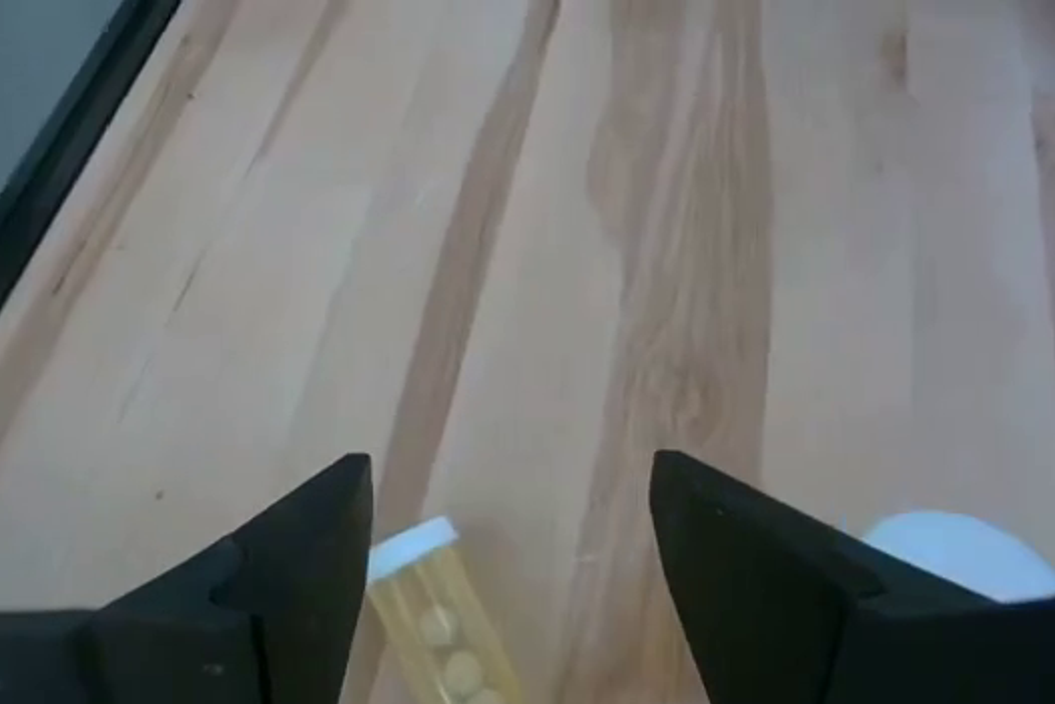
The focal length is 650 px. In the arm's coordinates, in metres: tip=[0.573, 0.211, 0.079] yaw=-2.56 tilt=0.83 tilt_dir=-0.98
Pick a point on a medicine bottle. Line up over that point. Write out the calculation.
Medicine bottle: at (442, 614)
Where the gripper would land: (479, 554)
Offset right in the image: about -0.010 m
Offset up in the image: about -0.016 m
Image right, in the arm's axes = (cos(yaw), sin(yaw)) = (cos(-2.56), sin(-2.56)) = (-0.836, -0.549)
Image up, in the arm's axes = (-sin(yaw), cos(yaw)) = (0.549, -0.836)
Move = offset right * image right + offset up * image up = -0.010 * (-0.836, -0.549) + (-0.016) * (0.549, -0.836) = (0.000, 0.019) m
New position = tip + move = (0.573, 0.211) + (0.000, 0.019) = (0.573, 0.230) m
Length of the move = sqrt(0.000^2 + 0.019^2) = 0.019 m
Lined up before moving (within 0.02 m)? 0.019 < 0.02, so yes
